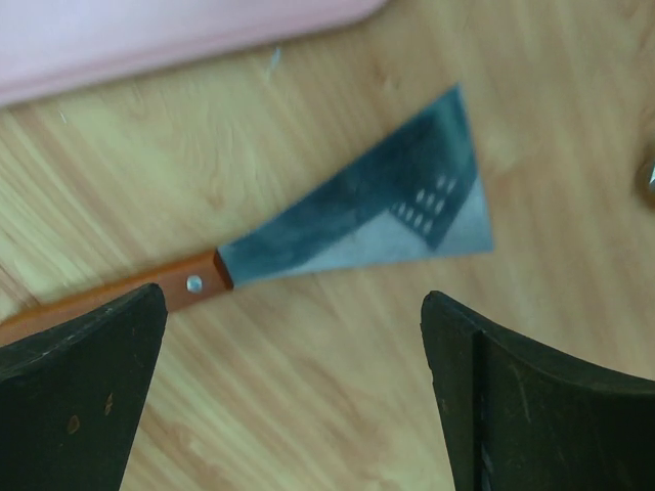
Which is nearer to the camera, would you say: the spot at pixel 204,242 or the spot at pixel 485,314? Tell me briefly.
the spot at pixel 204,242
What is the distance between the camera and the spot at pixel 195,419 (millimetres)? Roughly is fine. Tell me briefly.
Roughly 245 mm.
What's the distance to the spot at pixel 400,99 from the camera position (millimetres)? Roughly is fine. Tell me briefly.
Roughly 189 mm from the viewpoint.
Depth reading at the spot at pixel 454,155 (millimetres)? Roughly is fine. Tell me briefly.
Roughly 200 mm.
